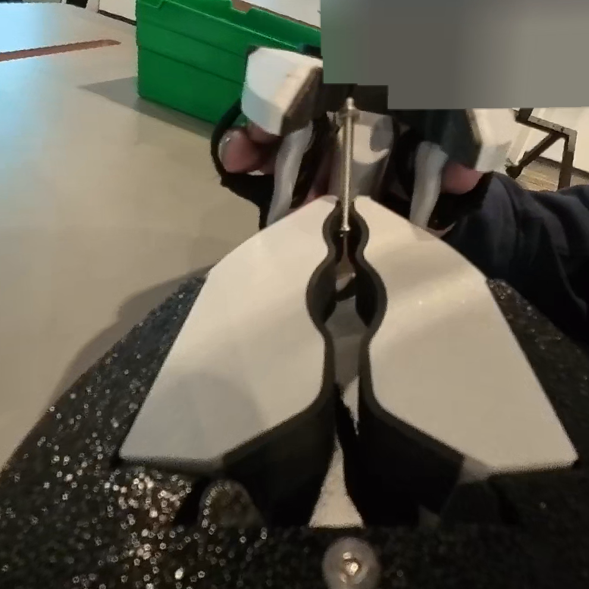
**Is the spot at pixel (179, 185) nearer to the point the photo was taken from than the dark sleeve at (578, 251)? (Y/N)**
N

**distance camera the small nut at (350, 110)
No need to be exact.**
13 cm

**How far off is the spot at pixel (4, 238) from whoever took this picture? No need to be exact.**
26 cm

**Could you check which is nearer to the camera, the green bin at (195, 53) or the thin metal screw at (348, 158)?**
the thin metal screw

